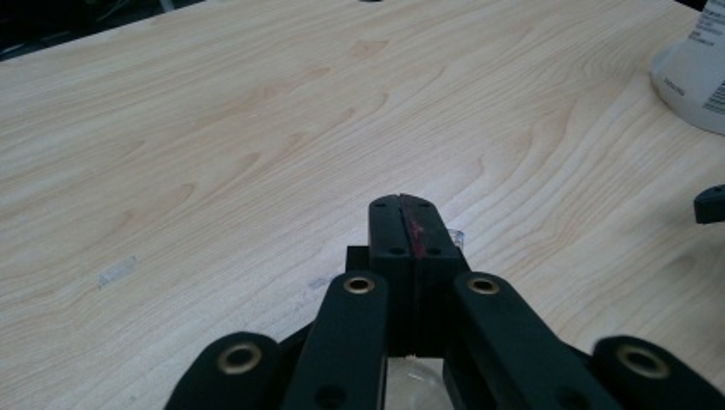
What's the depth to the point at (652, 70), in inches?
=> I'd say 12.3 inches.
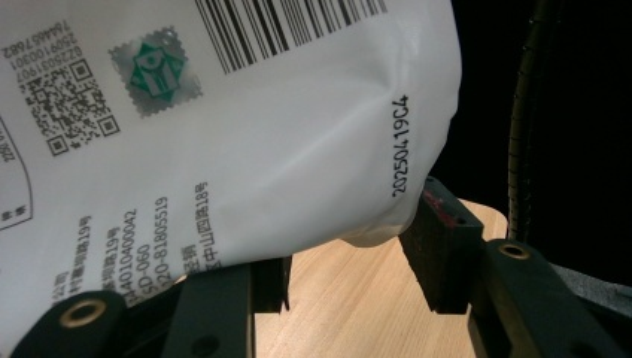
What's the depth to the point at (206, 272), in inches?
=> I'd say 2.4 inches.
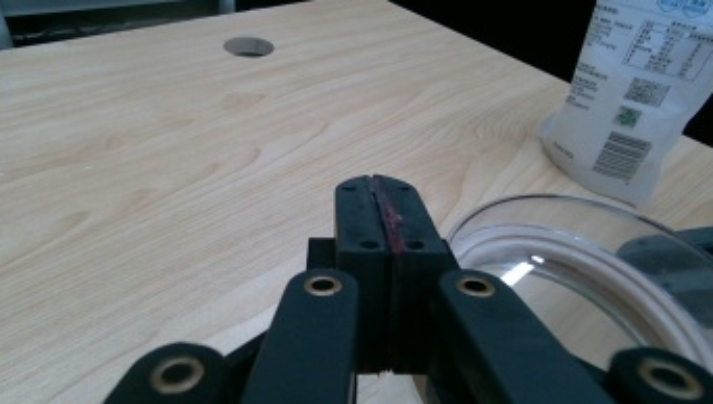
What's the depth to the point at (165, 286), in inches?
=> I'd say 8.7 inches.
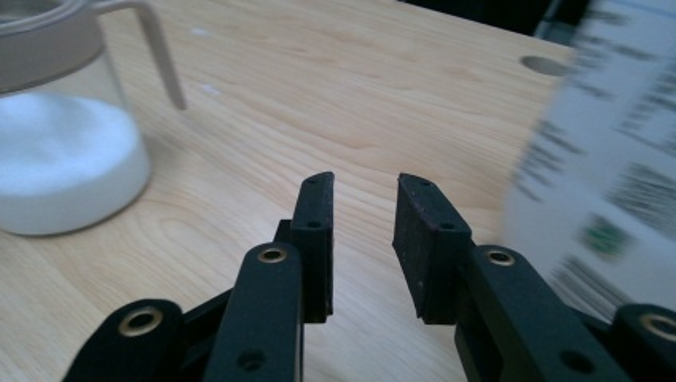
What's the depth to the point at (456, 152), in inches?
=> I'd say 9.5 inches.
